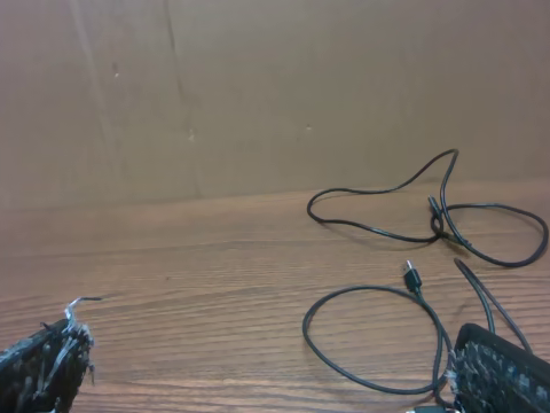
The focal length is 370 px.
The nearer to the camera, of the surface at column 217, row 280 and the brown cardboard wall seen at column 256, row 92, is the surface at column 217, row 280.
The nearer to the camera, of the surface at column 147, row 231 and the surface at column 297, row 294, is the surface at column 297, row 294.
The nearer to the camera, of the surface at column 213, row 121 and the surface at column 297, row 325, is the surface at column 297, row 325.
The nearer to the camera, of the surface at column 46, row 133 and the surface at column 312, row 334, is the surface at column 312, row 334.
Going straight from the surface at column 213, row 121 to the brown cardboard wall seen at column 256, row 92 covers 8.3 centimeters.
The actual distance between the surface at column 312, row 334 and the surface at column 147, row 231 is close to 32.5 centimeters.
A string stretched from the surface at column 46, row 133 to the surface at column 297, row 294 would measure 51.5 centimeters.
